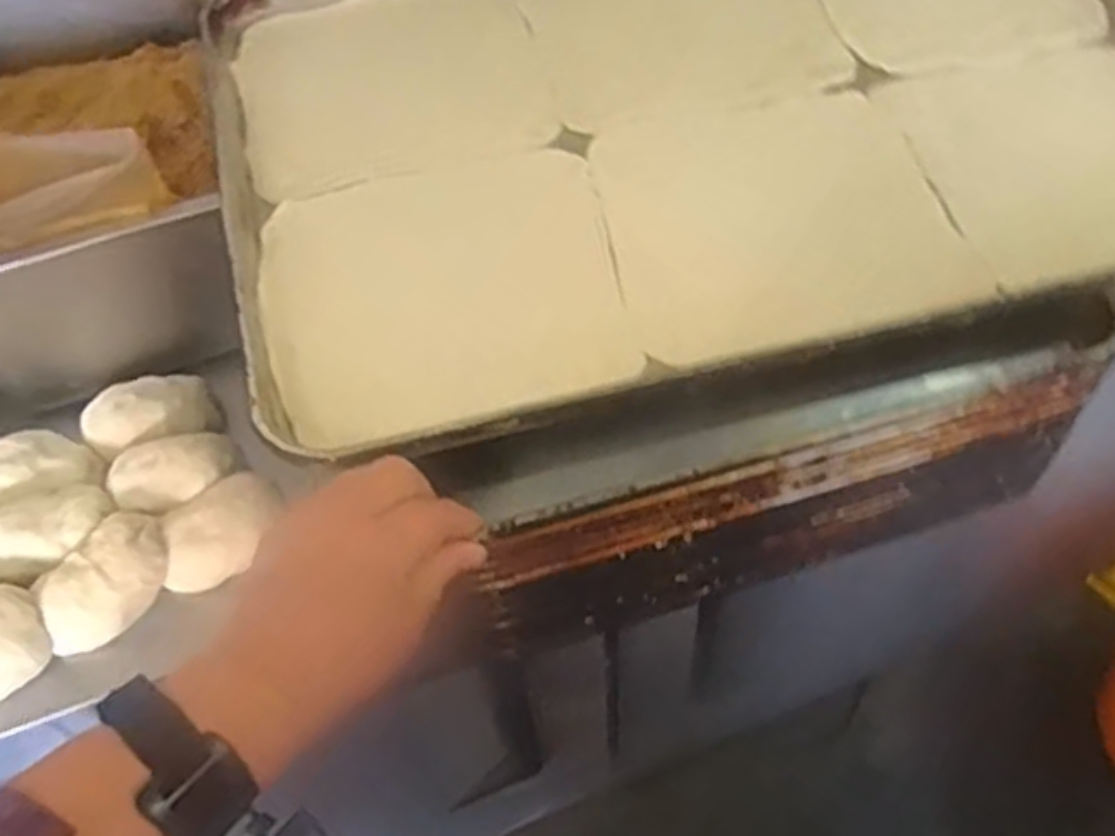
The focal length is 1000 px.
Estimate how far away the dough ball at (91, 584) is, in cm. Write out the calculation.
Edges: (49, 637), (162, 532)
Real span ≈ 9.3 cm
Apparent span = √((162 - 49)² + (637 - 532)²) = 154 px
Distance from the camera = focal length × real span / apparent span = 1000 × 9.3 / 154 = 60.4 cm
